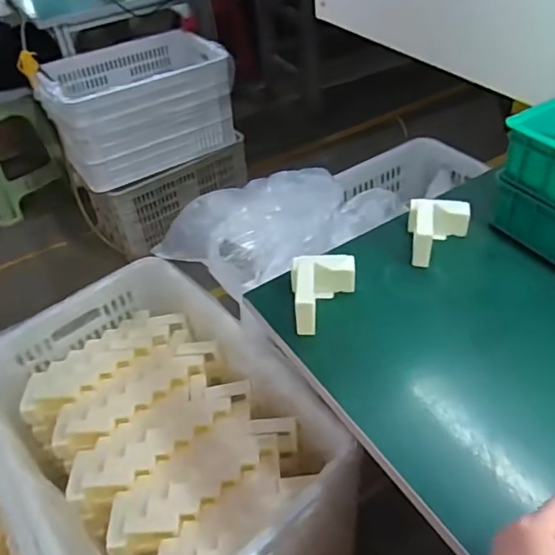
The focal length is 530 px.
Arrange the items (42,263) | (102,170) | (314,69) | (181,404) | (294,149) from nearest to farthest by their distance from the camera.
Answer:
(181,404) → (102,170) → (42,263) → (314,69) → (294,149)

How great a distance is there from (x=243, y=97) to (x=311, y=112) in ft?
1.945

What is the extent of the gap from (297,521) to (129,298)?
517 millimetres

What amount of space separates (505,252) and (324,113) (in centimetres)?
174.7

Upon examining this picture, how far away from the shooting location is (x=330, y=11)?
4.015 feet

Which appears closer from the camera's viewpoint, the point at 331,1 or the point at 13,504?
the point at 13,504

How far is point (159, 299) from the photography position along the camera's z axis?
1.004 metres

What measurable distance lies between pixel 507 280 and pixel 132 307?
0.641 metres

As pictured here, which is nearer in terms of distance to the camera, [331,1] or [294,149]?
[331,1]

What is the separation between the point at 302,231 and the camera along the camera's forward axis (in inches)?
34.68

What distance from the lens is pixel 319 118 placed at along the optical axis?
2.337m

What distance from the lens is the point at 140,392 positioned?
0.841m

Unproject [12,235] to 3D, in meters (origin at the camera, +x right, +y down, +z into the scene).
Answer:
(-1.028, -0.164, 2.045)

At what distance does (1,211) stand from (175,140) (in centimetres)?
87.0

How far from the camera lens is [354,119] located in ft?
7.228

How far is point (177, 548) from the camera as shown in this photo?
0.681m

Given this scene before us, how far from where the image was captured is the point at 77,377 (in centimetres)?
87.7

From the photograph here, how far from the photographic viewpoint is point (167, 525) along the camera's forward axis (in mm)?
697

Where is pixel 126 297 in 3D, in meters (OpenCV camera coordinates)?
(-0.275, 0.036, 0.963)

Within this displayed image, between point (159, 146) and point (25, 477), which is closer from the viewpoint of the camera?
point (25, 477)

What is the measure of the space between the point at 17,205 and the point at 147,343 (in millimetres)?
1407

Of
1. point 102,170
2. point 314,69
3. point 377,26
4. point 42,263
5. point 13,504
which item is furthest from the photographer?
point 314,69

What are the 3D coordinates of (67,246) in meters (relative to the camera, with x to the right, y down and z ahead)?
(-0.818, -0.121, 2.057)
